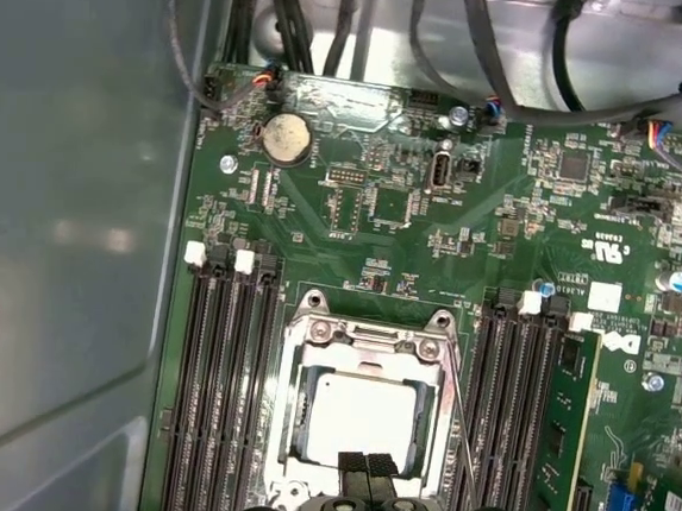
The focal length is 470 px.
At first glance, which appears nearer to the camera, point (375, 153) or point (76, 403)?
point (76, 403)

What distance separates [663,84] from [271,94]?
0.175m

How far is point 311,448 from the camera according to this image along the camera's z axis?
195 mm

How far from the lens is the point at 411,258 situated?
0.666 feet

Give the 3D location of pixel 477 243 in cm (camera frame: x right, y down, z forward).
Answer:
(5.8, -0.5, 20.3)

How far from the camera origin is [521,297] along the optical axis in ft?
0.642

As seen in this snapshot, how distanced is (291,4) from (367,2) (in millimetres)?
35

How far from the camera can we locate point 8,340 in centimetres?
10.9

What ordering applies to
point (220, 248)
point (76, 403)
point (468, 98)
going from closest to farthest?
point (76, 403)
point (220, 248)
point (468, 98)

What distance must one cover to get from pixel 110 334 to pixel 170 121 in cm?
8.4

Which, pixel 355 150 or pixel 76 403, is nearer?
pixel 76 403

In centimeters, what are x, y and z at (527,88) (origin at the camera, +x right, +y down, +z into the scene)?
(8.4, -7.5, 21.7)

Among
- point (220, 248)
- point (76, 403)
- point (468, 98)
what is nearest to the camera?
point (76, 403)

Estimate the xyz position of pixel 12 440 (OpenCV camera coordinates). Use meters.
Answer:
(-0.084, 0.047, 0.116)

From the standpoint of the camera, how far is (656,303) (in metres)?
0.201

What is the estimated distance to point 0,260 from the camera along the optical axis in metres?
0.103

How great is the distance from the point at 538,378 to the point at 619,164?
0.318ft

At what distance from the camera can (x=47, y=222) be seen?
11.8 cm

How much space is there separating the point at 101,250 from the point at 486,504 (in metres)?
0.184

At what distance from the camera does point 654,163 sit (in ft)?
0.664

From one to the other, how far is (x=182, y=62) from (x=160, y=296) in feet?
0.306

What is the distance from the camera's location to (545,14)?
21.7 cm

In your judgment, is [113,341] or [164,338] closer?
[113,341]
